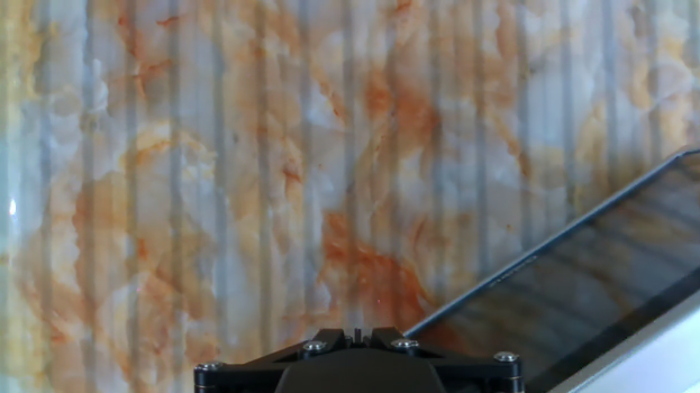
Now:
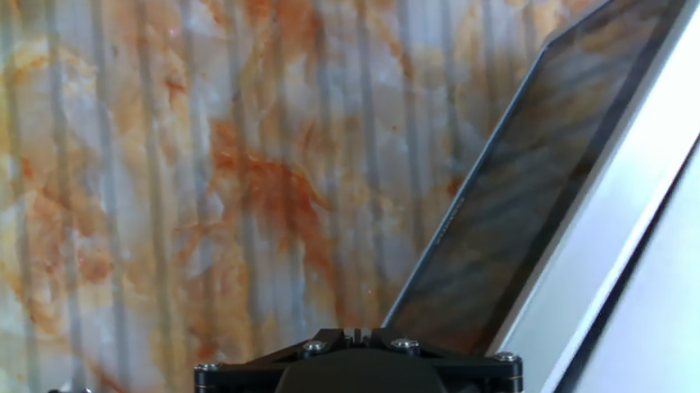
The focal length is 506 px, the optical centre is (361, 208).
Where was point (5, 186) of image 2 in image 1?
[119, 265]
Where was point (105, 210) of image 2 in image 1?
[215, 294]
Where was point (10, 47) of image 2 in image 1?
[134, 129]
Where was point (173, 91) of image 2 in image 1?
[289, 180]
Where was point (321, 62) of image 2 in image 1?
[437, 157]
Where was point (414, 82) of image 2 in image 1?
[531, 181]
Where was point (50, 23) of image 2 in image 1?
[173, 107]
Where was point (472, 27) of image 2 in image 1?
[595, 128]
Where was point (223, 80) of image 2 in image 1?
[338, 171]
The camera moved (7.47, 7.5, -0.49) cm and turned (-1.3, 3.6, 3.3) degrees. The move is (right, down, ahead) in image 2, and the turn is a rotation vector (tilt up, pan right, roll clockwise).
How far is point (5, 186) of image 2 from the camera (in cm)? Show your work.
Match in image 1: (119, 265)
Lens distortion: small
Without the rotation = (119, 265) rotated by (1.3, -3.6, -3.3) degrees = (83, 270)
Disparity in y = 270 - 186 = 84 px
Pixels from centre = 270 - 208 = 62 px
Depth = (focal length * move down - pixels from centre * move ahead) / disparity = (506 * 7.5 - 62 * (-0.49)) / 84 = (3795 - (-30.38)) / 84 = 3825.38 / 84 = 45.5 cm
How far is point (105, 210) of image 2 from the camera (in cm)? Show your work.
Match in image 1: (215, 294)
Lens distortion: small
Without the rotation = (215, 294) rotated by (1.3, -3.6, -3.3) degrees = (186, 293)
Disparity in y = 293 - 210 = 83 px
Pixels from centre = 293 - 208 = 85 px
Depth = (focal length * move down - pixels from centre * move ahead) / disparity = (506 * 7.5 - 85 * (-0.49)) / 83 = (3795 - (-41.65)) / 83 = 3836.65 / 83 = 46.2 cm
